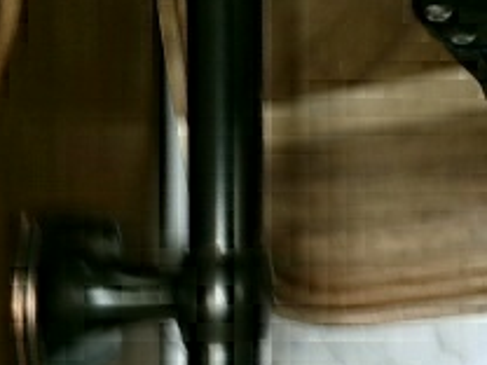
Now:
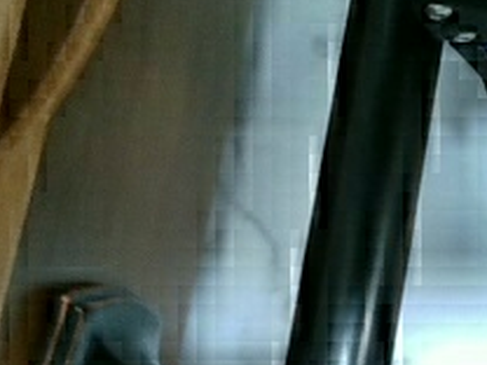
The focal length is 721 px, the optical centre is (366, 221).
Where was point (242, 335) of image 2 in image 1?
hidden
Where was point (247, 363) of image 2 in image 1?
hidden
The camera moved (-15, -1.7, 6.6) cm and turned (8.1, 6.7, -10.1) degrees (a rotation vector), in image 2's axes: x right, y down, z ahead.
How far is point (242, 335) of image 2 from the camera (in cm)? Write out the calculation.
In image 1: hidden, so can't triangulate
Estimated depth ≈ 21.8 cm
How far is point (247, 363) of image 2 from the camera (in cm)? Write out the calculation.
In image 1: hidden, so can't triangulate
Estimated depth ≈ 21.6 cm
